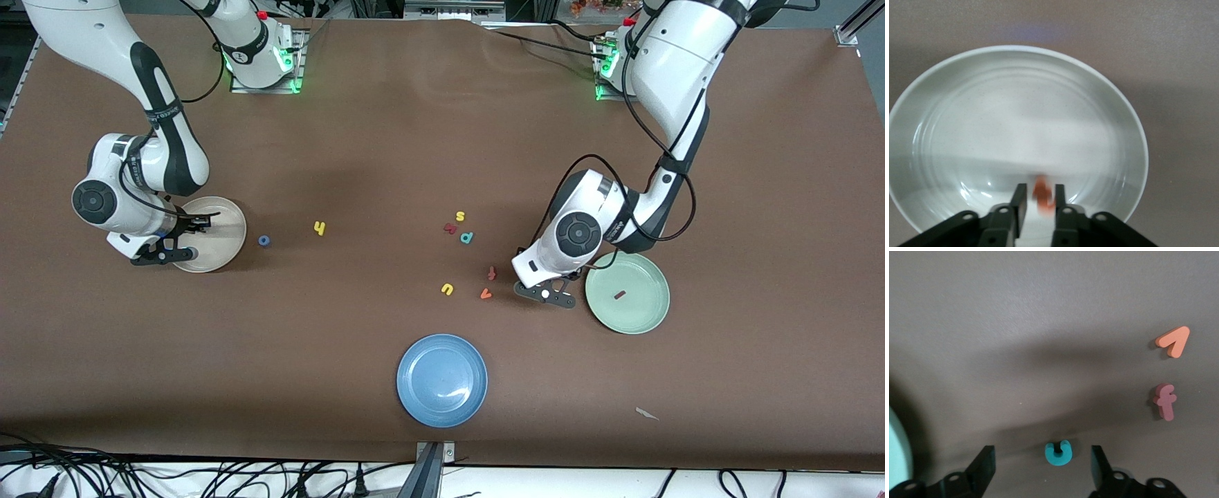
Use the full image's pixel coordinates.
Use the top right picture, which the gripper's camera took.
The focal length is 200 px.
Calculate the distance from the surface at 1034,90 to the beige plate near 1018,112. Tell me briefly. approx 2.2 centimeters
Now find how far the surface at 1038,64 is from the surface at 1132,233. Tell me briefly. Roughly 11.4 centimeters.
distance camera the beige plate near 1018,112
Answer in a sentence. It's about 15.6 centimeters away.
